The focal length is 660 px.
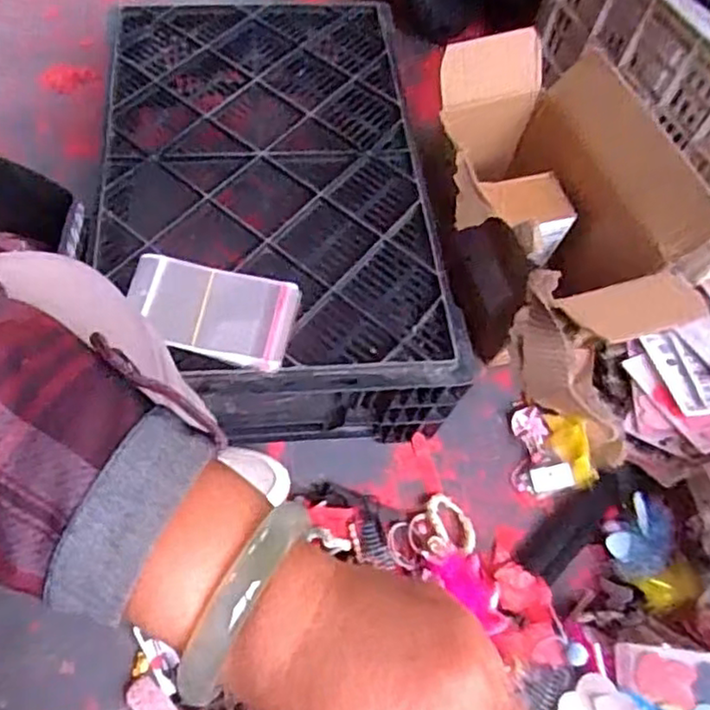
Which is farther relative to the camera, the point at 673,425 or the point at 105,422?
the point at 673,425

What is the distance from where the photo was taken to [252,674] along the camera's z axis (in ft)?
0.719

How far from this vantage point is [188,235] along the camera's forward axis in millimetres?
691

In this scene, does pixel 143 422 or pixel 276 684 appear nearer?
pixel 276 684

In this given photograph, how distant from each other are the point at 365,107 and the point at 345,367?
1.183ft

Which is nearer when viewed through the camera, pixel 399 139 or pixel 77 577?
pixel 77 577

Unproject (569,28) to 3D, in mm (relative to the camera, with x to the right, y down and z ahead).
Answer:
(313, -479, 963)

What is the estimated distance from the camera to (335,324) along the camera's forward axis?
67.7 cm

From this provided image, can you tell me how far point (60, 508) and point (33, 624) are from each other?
0.553 metres

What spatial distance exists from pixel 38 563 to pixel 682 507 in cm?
73.7

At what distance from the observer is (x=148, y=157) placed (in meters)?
0.742

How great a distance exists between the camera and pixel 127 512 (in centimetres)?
22.4

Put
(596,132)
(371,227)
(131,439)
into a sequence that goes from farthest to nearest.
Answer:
(596,132)
(371,227)
(131,439)

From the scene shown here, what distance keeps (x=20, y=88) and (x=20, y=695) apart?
2.958 ft

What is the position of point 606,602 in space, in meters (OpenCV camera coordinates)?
(0.262, 0.258, 0.754)

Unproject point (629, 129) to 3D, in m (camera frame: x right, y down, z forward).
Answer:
(0.321, -0.268, 0.791)

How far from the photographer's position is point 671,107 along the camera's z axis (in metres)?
0.842

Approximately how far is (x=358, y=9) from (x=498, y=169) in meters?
0.300

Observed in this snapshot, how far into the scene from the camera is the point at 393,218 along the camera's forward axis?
0.742m

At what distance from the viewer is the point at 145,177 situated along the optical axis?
72.9cm

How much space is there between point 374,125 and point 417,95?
34.6cm

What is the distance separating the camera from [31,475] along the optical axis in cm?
22.4

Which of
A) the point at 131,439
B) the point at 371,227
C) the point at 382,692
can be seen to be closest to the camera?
the point at 382,692
